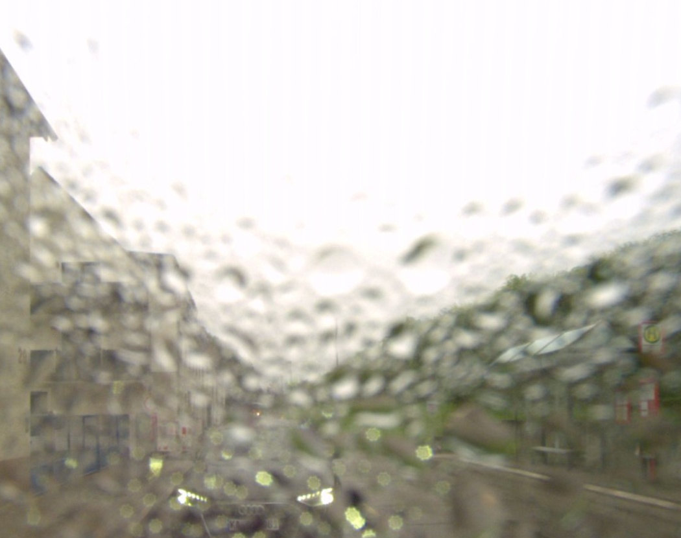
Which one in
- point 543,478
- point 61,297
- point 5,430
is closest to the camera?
point 5,430

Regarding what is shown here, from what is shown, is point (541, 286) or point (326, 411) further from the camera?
point (326, 411)

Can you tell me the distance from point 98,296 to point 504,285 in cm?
1589

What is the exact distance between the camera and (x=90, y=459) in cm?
1336

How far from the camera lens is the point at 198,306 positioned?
39.6 m

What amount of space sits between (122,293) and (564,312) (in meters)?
16.7

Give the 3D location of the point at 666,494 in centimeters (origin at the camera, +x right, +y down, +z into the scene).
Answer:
(572, 404, 1081)

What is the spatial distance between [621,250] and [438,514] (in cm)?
1020

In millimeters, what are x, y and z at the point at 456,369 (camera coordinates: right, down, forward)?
(5077, 4650, 27529)

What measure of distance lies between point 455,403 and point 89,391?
16.7m

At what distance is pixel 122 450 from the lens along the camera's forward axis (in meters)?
16.9

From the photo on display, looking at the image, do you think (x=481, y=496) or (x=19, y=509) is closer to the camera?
(x=19, y=509)

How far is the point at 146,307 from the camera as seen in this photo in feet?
80.8

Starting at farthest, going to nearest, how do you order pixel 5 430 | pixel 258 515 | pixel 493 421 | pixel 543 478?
pixel 493 421 → pixel 543 478 → pixel 5 430 → pixel 258 515

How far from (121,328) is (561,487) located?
780 inches

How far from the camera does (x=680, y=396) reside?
14342 mm

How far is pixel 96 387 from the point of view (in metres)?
24.7

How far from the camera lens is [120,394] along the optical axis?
81.2 ft

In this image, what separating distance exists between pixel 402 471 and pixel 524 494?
473cm

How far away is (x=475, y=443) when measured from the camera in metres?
20.2

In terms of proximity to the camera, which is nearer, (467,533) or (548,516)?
(467,533)

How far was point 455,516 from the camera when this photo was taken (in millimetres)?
8928

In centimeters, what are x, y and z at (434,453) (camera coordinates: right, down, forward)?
(316, 632, 2011)
